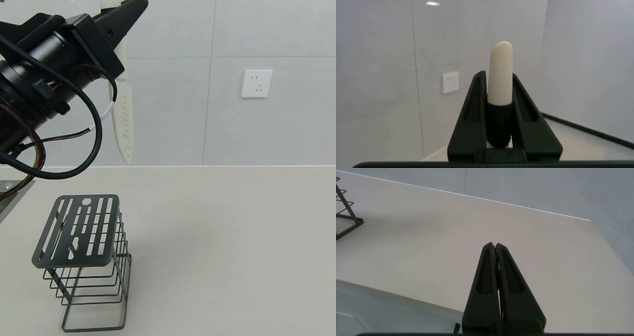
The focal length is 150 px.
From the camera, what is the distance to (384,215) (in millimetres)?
474

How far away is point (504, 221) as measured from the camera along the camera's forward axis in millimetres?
514

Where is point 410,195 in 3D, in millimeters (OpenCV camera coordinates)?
(-277, -214, 575)

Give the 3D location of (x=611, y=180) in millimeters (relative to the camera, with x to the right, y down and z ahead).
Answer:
(500, -278, 590)

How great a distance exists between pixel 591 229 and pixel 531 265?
325 millimetres

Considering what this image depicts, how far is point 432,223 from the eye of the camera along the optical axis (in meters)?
0.47

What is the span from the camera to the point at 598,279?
386mm

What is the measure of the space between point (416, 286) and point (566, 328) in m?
0.31

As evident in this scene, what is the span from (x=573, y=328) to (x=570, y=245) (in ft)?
0.84

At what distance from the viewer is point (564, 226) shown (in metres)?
0.53

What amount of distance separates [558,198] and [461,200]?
431mm

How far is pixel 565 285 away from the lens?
360 millimetres

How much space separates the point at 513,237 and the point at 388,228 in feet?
1.19

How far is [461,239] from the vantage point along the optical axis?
0.43 metres

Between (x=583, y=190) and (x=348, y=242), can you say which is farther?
(x=583, y=190)

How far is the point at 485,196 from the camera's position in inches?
29.26

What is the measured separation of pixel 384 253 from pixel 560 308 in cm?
42.1

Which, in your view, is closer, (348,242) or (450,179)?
(348,242)

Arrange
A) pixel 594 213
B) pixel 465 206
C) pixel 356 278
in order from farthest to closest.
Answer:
pixel 594 213
pixel 465 206
pixel 356 278

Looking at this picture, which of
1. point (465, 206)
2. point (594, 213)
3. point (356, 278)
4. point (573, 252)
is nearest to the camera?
point (356, 278)

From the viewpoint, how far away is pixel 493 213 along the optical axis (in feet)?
1.77

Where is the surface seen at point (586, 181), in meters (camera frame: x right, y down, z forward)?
(0.413, -0.285, 0.609)
